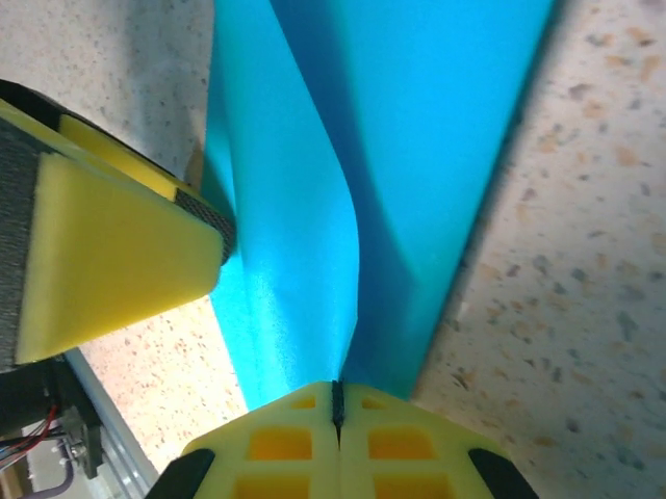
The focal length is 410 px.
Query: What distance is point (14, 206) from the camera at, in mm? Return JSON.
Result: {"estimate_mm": 62}
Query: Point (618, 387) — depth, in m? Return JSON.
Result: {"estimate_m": 0.065}
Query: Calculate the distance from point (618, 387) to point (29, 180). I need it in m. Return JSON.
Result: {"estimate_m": 0.098}
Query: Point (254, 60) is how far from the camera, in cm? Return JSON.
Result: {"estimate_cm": 10.6}
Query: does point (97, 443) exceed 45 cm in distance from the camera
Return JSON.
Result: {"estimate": false}
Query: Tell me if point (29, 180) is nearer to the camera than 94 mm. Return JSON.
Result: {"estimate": true}
